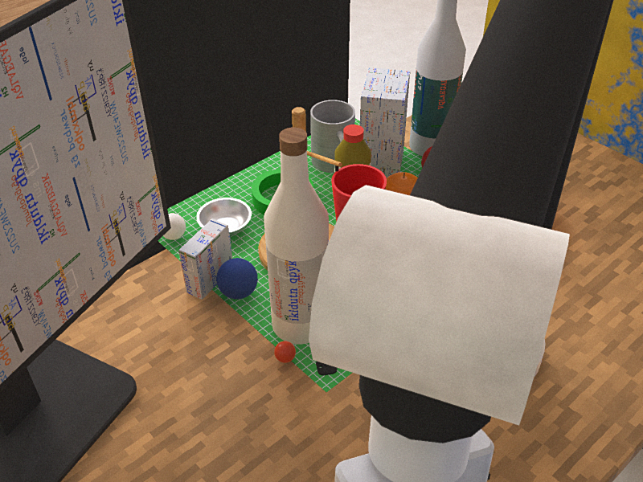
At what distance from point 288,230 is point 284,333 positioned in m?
0.180

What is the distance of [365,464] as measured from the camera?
47.6cm

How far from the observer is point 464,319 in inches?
14.50

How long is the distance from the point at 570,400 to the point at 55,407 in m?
0.622

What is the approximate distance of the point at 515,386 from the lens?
1.205ft

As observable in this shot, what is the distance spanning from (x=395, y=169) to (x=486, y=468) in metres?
0.751

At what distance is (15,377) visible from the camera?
81.8 centimetres

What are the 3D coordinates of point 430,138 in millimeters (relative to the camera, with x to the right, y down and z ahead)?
(184, -173, 1242)

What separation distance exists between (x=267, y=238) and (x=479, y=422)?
1.566 feet

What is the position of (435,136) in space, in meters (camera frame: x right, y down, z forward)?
(0.191, -0.175, 1.239)

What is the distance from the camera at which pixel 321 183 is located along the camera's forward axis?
1.216 m

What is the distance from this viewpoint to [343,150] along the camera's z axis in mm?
1103

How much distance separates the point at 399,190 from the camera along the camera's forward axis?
1107 mm

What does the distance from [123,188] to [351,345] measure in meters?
0.562

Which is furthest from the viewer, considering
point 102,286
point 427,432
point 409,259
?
point 102,286

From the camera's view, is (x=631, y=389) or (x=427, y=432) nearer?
(x=427, y=432)

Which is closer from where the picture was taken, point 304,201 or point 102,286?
point 304,201

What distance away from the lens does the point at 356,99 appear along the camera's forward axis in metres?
2.702

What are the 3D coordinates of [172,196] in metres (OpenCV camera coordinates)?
(-0.315, -0.094, 1.557)

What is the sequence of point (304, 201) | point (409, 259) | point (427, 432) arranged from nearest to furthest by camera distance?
point (409, 259) < point (427, 432) < point (304, 201)

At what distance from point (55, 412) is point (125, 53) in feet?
1.404

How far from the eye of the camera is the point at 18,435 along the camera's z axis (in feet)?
2.795

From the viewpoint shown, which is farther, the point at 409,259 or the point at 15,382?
the point at 15,382
